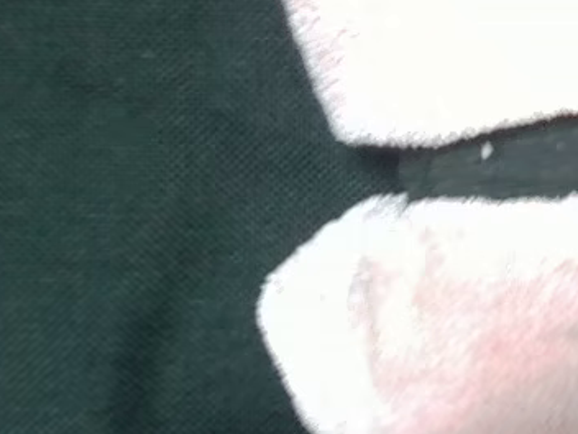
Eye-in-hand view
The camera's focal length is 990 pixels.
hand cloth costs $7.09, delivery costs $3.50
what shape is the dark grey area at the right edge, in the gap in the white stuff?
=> it's a long, narrow strip.
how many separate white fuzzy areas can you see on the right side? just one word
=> two
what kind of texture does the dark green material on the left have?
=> a fine woven texture
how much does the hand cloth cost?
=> the hand cloth costs $7.09.
Do you think the point at [181, 301] or the towel at [495, 357] is closer to the camera?
=> towel at [495, 357]
